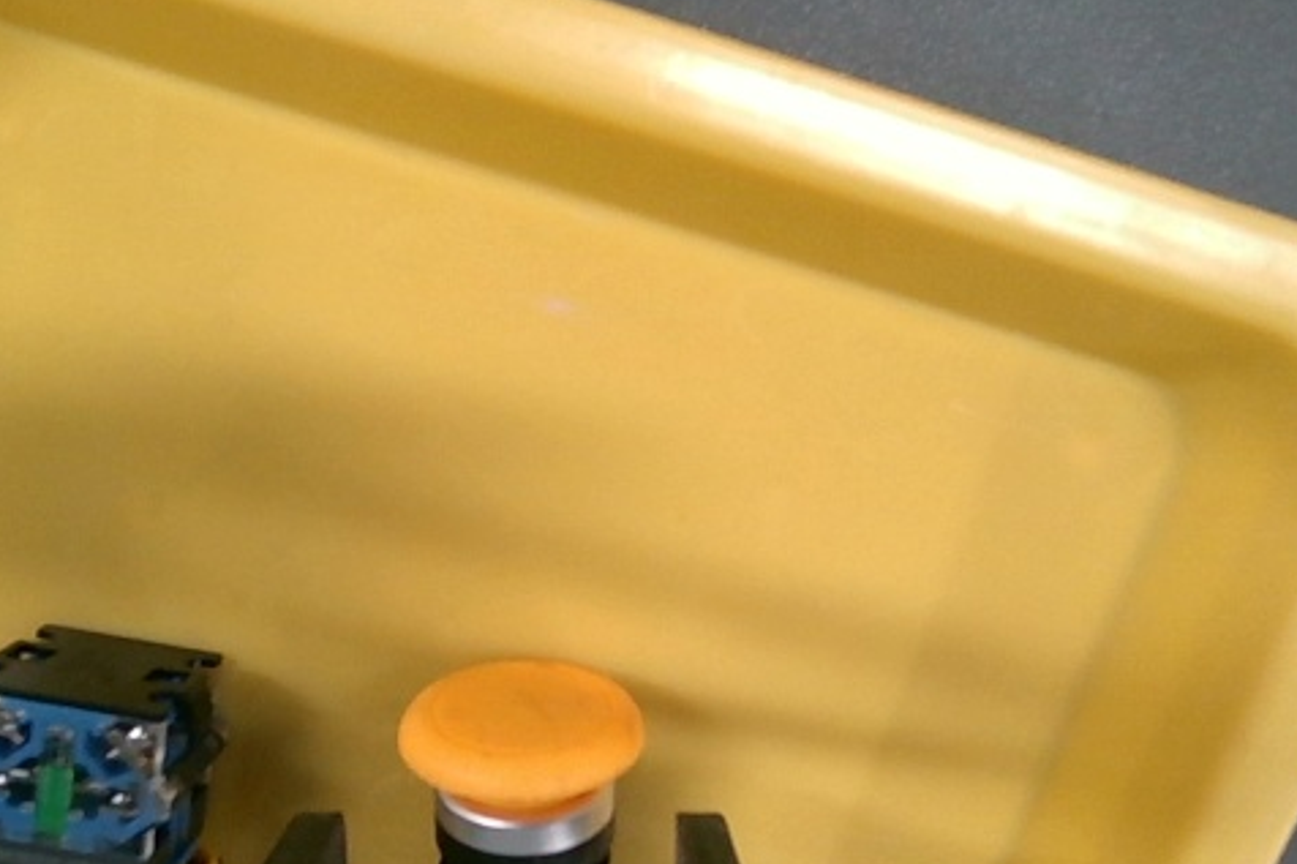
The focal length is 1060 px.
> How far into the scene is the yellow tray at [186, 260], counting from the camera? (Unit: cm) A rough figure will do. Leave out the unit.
17
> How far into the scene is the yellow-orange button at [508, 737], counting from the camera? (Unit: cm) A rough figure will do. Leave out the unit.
16
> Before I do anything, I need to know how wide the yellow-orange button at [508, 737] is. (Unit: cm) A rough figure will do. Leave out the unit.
4
